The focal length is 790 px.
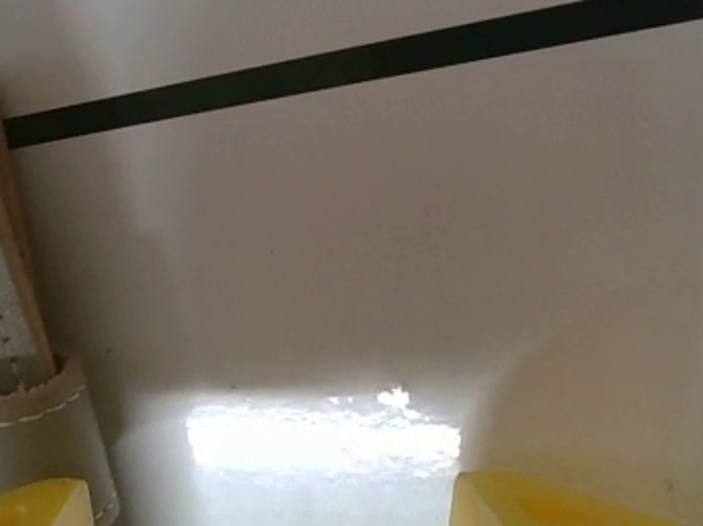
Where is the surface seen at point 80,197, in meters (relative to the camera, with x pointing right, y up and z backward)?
(-0.035, 0.009, -0.099)

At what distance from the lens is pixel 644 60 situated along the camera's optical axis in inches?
3.20

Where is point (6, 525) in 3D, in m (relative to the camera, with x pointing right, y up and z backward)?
(-0.034, -0.026, -0.075)

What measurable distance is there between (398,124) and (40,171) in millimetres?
47

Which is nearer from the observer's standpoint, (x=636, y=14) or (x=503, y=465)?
(x=636, y=14)

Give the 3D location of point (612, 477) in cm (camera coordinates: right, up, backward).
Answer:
(3.0, -2.5, -9.8)

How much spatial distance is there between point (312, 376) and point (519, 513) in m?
0.031

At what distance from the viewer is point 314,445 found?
10.5cm

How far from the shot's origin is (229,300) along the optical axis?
0.100 meters

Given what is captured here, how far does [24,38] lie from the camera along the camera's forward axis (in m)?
0.093

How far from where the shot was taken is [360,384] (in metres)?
0.100

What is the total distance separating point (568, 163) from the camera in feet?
0.283

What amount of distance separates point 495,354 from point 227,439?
0.126 ft

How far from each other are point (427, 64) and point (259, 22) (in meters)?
0.019

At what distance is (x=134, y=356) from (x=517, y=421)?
0.050 m

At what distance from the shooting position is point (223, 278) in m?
0.099

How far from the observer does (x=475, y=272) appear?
0.092 m

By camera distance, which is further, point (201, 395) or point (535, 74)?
point (201, 395)

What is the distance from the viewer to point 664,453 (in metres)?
0.095

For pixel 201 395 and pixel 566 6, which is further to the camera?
pixel 201 395
